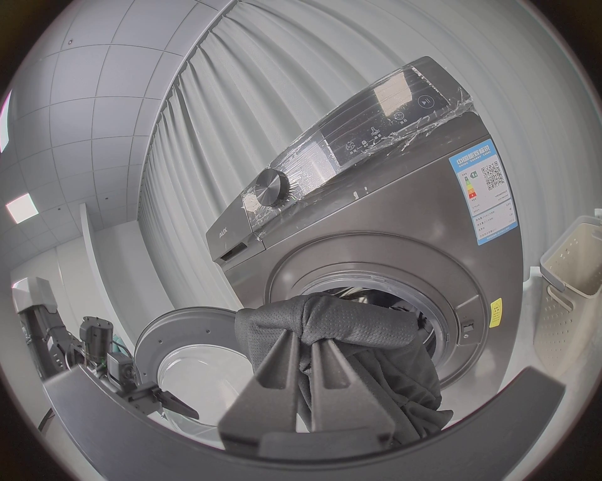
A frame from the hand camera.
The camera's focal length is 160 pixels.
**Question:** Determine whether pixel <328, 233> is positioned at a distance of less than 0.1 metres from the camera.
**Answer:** Nope.

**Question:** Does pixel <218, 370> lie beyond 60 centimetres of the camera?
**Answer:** Nope.

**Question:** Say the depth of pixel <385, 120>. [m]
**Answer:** About 0.149 metres.

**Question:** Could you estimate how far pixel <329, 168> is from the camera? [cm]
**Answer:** About 19.8 centimetres.

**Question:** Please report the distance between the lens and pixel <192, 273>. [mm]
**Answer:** About 1724 millimetres.

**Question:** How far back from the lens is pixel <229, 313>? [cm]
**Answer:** About 34.2 centimetres.

